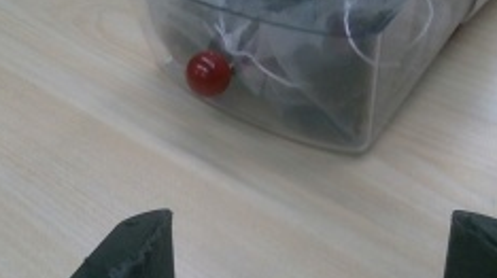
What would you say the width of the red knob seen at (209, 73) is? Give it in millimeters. The red knob seen at (209, 73): about 17 millimeters.
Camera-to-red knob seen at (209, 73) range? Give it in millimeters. The depth is 172 millimeters.
